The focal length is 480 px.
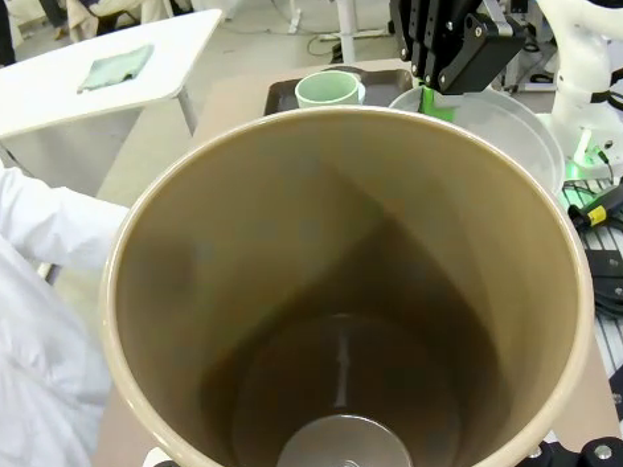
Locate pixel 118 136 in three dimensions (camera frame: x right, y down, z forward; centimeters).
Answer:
(-122.6, -61.5, 283.1)

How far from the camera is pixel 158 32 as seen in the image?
57.82 inches

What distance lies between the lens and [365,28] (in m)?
3.412

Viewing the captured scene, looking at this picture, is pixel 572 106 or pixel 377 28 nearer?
pixel 572 106

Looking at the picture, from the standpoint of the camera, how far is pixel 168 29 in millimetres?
1470

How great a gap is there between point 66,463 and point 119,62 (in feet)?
3.971

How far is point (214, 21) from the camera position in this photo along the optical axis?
4.810 feet

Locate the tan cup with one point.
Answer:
(347,300)

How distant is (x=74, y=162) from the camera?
8.527ft

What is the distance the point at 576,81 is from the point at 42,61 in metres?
1.738

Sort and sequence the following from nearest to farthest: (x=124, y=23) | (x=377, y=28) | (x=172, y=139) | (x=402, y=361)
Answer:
1. (x=402, y=361)
2. (x=172, y=139)
3. (x=377, y=28)
4. (x=124, y=23)

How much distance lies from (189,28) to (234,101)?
0.663 meters

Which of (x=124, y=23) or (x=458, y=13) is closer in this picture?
(x=458, y=13)

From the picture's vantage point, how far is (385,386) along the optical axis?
166 mm

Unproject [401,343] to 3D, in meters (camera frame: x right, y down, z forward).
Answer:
(0.032, 0.039, 0.163)

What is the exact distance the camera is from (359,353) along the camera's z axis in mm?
169

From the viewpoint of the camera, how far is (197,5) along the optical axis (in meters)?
4.228

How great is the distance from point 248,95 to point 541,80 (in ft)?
8.582
